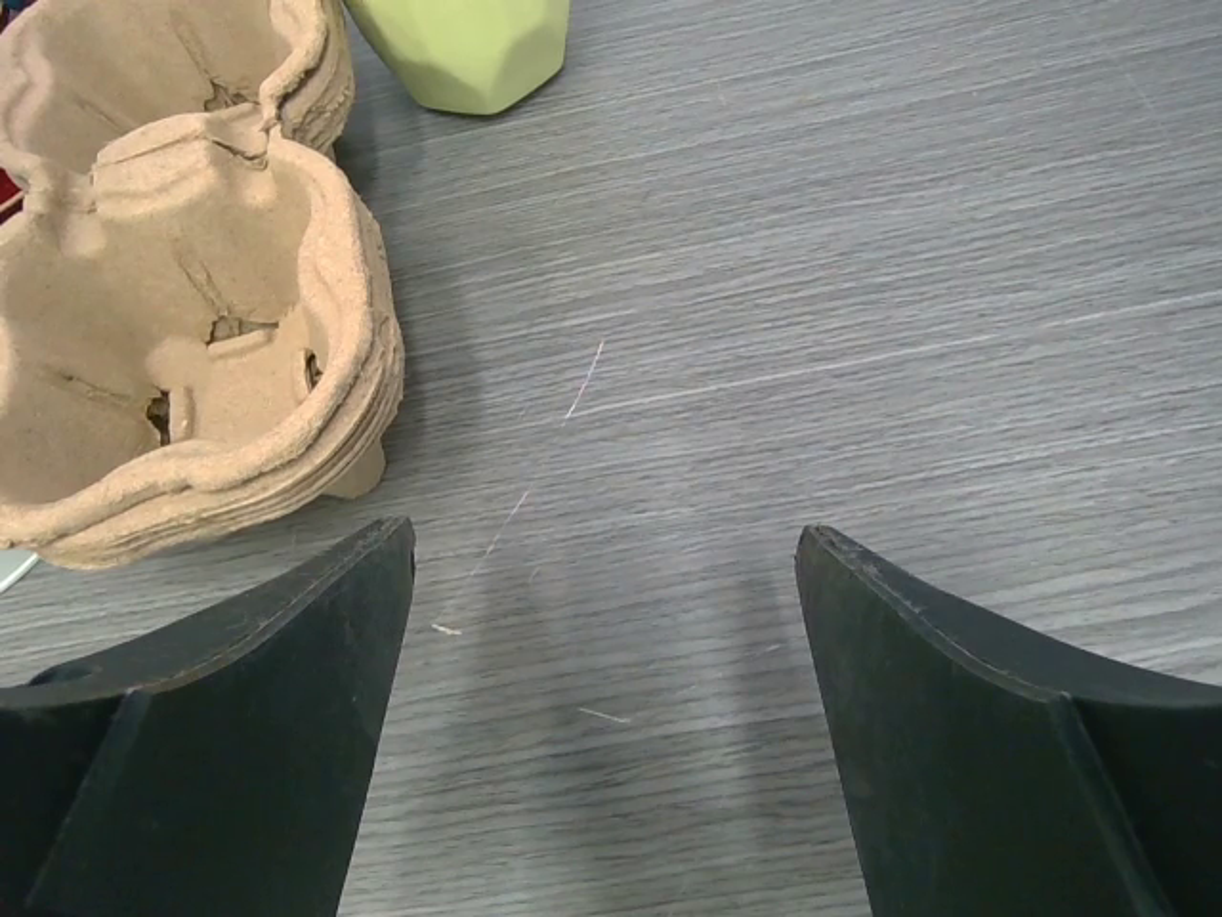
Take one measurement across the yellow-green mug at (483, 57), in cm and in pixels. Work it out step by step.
True span ≈ 6.3 cm
Edge pixels: (382, 57), (564, 57)
Span in pixels = 564 − 382 = 182 px
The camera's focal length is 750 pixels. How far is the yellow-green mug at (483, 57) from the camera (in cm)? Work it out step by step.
Depth = focal length × true span ÷ span in pixels = 750 × 6.3 ÷ 182 = 26.0 cm
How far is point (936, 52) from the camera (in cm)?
26.2
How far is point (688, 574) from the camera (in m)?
0.19
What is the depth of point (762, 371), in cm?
21.4
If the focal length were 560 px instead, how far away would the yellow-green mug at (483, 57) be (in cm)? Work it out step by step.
Depth = focal length × true span ÷ span in pixels = 560 × 6.3 ÷ 182 = 19.4 cm
